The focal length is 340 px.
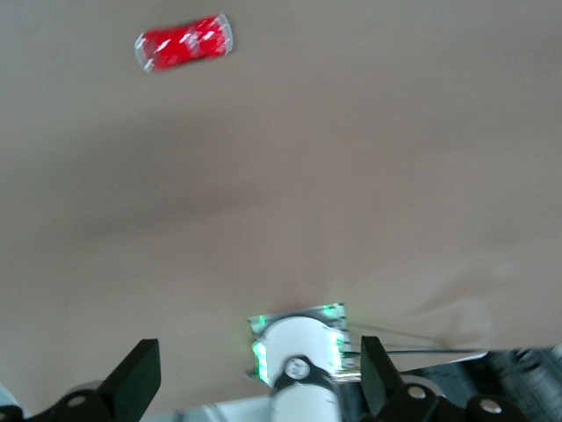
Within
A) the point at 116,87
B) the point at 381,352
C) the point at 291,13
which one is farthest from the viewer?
the point at 116,87

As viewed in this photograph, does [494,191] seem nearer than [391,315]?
Yes

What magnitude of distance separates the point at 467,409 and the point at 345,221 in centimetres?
49.4

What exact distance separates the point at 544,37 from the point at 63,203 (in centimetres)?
74.5

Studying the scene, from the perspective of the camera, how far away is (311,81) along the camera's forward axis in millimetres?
471

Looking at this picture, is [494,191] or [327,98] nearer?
[327,98]

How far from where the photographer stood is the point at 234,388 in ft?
2.624

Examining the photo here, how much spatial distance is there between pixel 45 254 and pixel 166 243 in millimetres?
210

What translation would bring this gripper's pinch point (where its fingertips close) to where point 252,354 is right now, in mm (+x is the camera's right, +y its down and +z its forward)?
(-58, 245, 582)

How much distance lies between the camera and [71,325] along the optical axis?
66.7 centimetres

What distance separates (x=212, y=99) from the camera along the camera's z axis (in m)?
0.476

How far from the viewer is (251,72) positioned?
0.461 metres

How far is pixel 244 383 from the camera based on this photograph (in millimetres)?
795

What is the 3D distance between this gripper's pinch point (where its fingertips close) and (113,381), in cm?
6.9

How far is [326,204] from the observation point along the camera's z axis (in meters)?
0.569

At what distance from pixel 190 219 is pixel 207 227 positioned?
0.032m

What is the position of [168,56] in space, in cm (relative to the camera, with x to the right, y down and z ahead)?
(-14.9, -20.4, 43.7)

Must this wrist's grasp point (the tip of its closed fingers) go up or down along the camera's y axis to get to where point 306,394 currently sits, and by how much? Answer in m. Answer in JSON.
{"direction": "down", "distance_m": 0.238}

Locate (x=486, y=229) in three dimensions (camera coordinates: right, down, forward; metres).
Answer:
(0.369, 0.027, 0.616)

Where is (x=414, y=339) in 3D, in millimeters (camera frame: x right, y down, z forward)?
(291, 279, 756)

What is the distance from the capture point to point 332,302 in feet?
2.243

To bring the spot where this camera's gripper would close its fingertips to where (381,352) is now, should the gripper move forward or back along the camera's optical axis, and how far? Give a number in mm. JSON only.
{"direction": "back", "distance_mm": 32}

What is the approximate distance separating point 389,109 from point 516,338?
2.122 ft

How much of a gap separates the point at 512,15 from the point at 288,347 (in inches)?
24.75

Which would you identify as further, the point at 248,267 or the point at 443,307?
the point at 443,307

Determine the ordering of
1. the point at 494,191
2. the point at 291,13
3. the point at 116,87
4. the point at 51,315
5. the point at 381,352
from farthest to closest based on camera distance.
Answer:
the point at 51,315
the point at 494,191
the point at 116,87
the point at 291,13
the point at 381,352

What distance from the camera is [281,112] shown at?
49.0 cm
